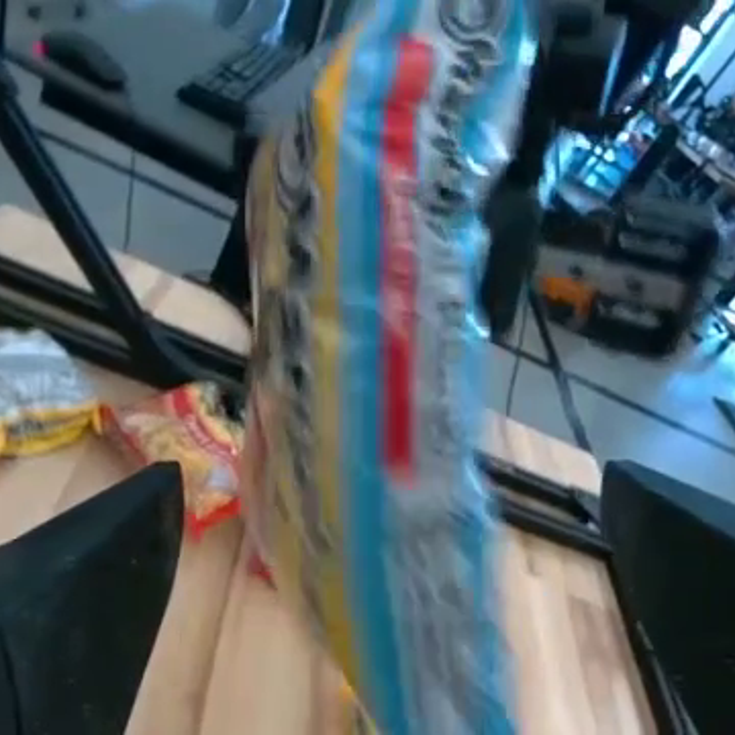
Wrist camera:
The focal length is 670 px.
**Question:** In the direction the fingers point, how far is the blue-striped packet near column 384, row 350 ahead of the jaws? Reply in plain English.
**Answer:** The blue-striped packet near column 384, row 350 lies ahead of the gripper tips, along the gripper axis, by 17 mm.

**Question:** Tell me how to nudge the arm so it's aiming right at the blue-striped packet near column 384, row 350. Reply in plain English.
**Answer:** Lining up the fingers on the blue-striped packet near column 384, row 350 means moving them 2 mm to the left and 17 mm up.

